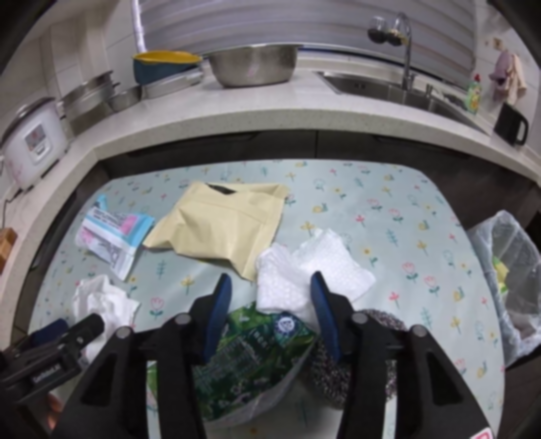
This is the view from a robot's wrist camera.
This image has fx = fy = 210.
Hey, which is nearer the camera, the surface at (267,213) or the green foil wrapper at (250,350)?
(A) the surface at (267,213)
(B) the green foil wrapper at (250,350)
B
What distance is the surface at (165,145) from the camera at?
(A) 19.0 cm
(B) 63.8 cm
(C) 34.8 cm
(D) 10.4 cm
C
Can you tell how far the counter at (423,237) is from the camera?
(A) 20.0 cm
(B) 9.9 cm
A
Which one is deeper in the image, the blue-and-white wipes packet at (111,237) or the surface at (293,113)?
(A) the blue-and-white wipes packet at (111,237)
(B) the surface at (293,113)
B
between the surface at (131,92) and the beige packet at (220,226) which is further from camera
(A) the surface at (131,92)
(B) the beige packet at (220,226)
A
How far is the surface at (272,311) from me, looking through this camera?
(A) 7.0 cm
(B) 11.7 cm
B
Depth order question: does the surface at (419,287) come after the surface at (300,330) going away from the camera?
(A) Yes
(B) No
A
